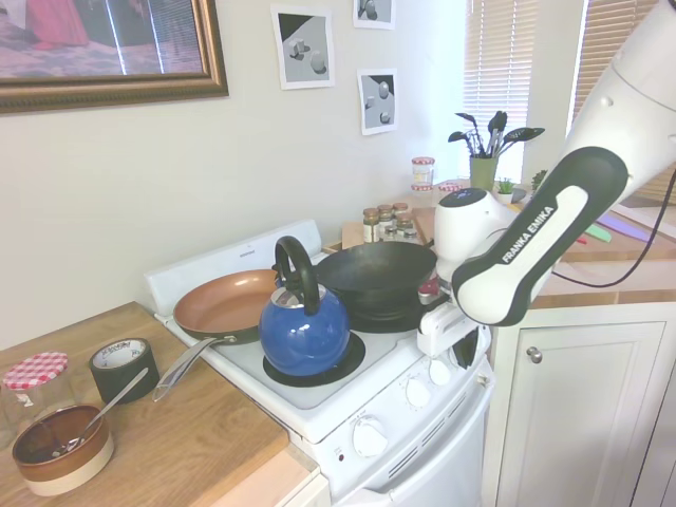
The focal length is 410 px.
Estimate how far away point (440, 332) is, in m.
0.657
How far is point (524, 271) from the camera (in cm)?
46.3
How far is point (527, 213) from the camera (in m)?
0.439
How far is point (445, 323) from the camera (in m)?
0.655
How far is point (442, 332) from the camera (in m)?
0.659
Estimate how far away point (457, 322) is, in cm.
67.8
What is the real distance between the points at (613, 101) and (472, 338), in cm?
45.7
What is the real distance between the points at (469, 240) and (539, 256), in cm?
14.5
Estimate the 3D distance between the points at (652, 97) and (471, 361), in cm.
52.4
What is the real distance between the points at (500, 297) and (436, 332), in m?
0.180
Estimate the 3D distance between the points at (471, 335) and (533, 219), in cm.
34.6
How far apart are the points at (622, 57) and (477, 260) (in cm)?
24.2
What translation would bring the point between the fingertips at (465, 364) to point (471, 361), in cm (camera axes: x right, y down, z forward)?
0.8, -0.9, -1.3
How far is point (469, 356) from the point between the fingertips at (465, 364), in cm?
3.3
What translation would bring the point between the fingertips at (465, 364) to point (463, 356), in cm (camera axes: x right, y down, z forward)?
-1.4, -2.4, -3.2
